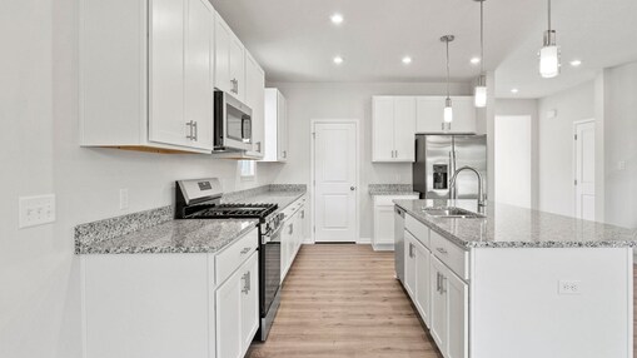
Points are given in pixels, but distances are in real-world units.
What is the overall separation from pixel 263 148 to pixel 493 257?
106 inches

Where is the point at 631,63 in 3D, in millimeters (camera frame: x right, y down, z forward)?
(4456, -1645, 4342)

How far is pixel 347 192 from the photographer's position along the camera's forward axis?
18.0ft

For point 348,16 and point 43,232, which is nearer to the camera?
point 43,232

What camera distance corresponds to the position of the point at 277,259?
111 inches

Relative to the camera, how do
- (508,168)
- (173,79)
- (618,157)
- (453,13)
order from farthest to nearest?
(508,168), (618,157), (453,13), (173,79)

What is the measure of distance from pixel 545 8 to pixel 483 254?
2522mm

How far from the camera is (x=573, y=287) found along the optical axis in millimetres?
1530

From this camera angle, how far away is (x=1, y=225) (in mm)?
1306

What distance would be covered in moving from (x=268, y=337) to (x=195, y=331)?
1011 millimetres

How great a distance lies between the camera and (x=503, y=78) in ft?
16.9

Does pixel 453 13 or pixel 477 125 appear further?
pixel 477 125

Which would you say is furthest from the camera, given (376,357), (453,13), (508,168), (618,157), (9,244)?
(508,168)

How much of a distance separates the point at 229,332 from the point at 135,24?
159cm

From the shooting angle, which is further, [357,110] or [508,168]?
[508,168]

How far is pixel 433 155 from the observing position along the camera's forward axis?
457 cm

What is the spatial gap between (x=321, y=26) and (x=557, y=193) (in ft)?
19.1

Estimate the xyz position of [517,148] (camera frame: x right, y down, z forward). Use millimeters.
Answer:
(4260, -656, 6757)

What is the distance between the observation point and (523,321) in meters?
1.55

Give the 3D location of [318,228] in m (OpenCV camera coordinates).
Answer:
(0.02, 0.81, 5.50)

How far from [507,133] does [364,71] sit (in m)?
3.99

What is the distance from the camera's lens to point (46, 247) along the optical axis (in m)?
1.48

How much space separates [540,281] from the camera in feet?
5.09
